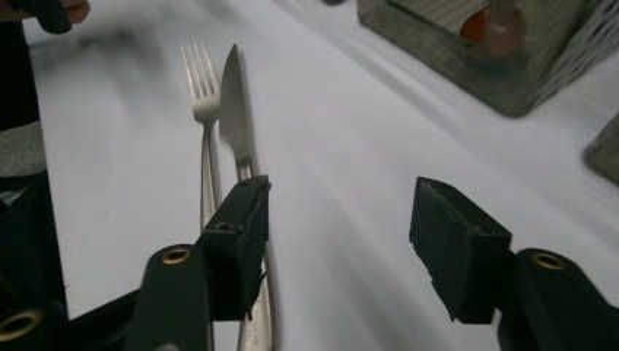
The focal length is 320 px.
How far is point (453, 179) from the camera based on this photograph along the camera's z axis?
0.552 feet

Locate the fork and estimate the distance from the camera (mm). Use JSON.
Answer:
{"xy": [200, 88], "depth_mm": 248}

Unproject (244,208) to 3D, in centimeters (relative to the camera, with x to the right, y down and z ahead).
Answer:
(-1.6, 0.8, 7.9)

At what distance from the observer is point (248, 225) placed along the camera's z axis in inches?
2.97

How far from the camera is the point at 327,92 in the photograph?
22.2 centimetres

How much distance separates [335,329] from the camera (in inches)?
5.50

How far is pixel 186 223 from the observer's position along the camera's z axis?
18.5cm

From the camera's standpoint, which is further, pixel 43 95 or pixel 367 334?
pixel 43 95

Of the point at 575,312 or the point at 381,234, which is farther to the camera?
the point at 381,234

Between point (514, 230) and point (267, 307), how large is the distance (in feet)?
0.397

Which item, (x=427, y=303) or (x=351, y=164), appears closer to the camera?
(x=427, y=303)

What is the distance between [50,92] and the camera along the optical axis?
0.283m

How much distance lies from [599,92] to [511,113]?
0.053 m

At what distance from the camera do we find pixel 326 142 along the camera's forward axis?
7.78 inches

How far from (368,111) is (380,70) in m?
0.040

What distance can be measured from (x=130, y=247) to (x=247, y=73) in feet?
0.489

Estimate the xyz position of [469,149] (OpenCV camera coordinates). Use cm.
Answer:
(8.9, -1.4, 17.6)

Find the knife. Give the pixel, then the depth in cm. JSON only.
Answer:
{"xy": [232, 110], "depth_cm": 22.4}

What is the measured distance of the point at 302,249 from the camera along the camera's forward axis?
0.534 ft
